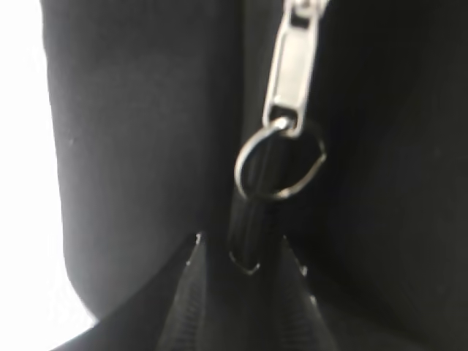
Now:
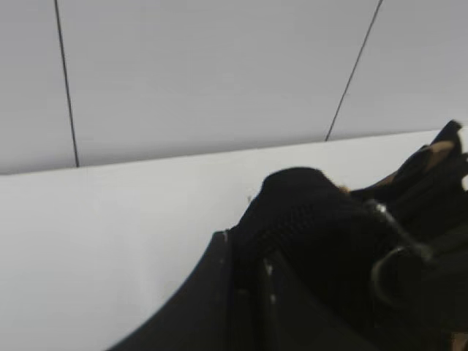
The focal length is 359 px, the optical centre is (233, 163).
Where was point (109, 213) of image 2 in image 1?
out of view
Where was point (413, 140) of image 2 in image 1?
out of view
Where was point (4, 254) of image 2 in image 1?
out of view
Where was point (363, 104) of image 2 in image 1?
out of view
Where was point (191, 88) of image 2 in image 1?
out of view
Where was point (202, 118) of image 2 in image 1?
out of view
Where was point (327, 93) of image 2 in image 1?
out of view
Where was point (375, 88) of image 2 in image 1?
out of view
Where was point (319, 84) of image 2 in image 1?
out of view
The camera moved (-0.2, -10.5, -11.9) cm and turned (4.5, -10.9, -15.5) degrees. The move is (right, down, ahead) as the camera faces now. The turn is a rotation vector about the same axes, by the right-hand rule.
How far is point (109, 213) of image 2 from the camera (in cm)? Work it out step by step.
Same point in image 1: out of view, so can't triangulate
Estimated depth ~ 39.6 cm
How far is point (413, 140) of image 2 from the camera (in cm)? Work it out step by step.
Same point in image 1: out of view, so can't triangulate
Estimated depth ~ 63.1 cm
